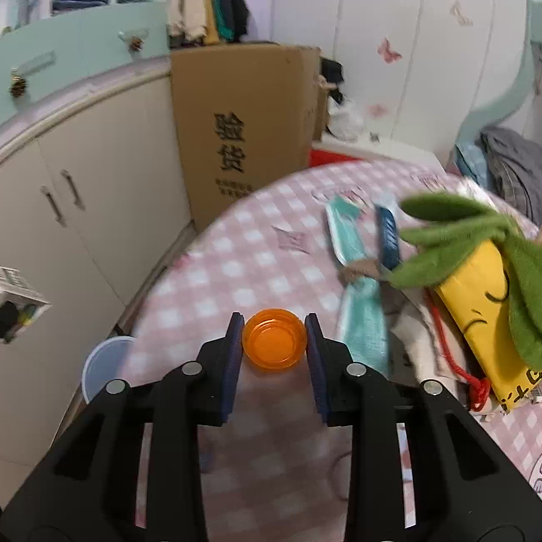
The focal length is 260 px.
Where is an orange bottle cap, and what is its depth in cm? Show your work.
Location: (274, 339)
Endpoints: (274, 308), (274, 372)
Apparent size = 372 − 308 = 64 px
True size ≈ 3.0 cm
Depth = focal length × true size / apparent size = 260 × 3.0 / 64 = 12.2 cm
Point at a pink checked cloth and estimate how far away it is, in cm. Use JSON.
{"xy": [231, 271], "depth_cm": 16.7}
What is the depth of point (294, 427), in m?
0.10
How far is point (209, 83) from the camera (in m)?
0.64
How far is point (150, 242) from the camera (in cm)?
88.7
